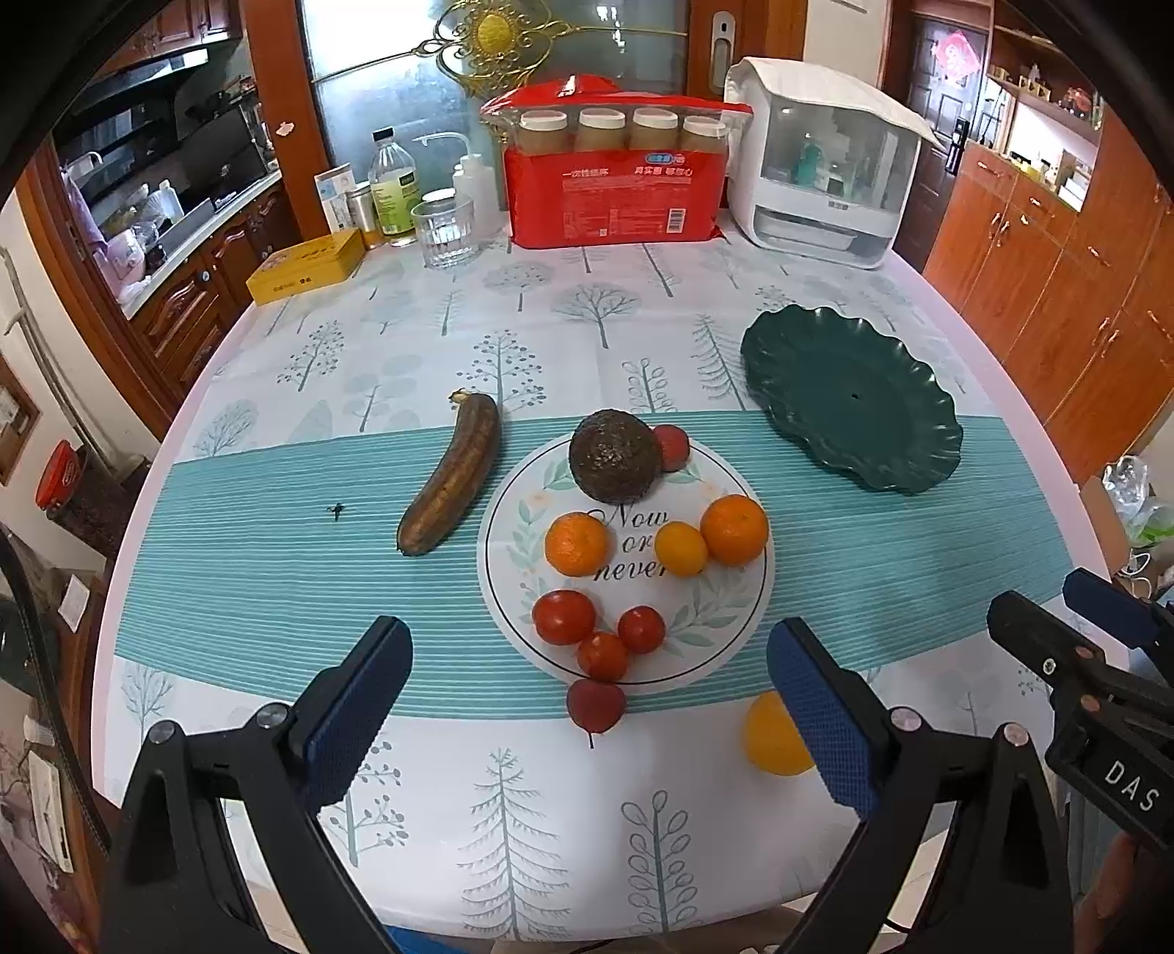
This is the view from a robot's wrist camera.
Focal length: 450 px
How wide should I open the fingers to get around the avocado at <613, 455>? 6.0 centimetres.
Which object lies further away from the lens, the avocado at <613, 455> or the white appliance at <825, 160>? The white appliance.
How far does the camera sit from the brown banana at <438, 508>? 28.5 centimetres.
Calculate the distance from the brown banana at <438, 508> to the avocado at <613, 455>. 11.8 centimetres.
